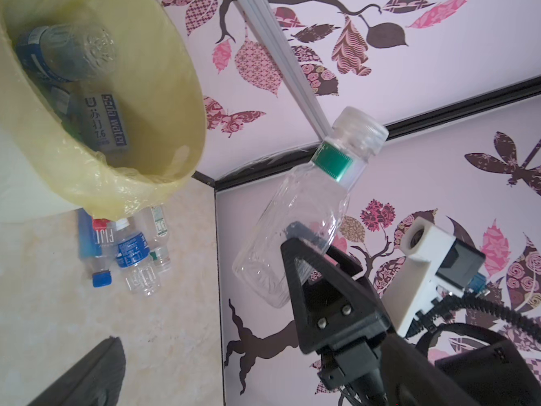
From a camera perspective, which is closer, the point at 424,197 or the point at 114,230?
the point at 114,230

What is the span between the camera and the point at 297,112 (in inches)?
27.84

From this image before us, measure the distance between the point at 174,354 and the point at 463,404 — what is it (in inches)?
27.51

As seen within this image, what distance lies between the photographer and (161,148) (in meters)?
0.425

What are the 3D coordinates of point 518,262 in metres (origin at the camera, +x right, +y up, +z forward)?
(0.532, -0.120, 0.635)

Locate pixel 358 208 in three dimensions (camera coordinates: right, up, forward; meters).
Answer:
(0.246, -0.014, 0.797)

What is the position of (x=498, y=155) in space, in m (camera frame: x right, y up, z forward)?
(0.539, 0.105, 0.693)

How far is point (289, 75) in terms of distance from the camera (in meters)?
0.512

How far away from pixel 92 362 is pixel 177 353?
664 mm

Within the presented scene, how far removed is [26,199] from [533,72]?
3.213 ft

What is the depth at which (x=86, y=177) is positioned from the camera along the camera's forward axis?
0.228 metres

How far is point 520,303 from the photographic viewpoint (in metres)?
0.618

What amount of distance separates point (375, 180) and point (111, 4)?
0.703 meters

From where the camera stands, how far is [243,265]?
9.56 inches

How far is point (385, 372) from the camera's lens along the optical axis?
9.1 centimetres

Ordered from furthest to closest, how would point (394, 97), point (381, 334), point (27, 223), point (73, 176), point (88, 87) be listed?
point (394, 97) → point (27, 223) → point (88, 87) → point (73, 176) → point (381, 334)

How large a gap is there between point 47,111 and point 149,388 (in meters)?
0.563

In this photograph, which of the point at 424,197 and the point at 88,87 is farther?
the point at 424,197

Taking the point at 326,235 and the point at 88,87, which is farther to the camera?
the point at 88,87

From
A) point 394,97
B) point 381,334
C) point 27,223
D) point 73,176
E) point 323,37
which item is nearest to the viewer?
point 381,334

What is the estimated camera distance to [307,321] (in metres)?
0.216

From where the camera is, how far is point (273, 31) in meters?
0.425

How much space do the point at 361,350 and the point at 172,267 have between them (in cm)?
58.1
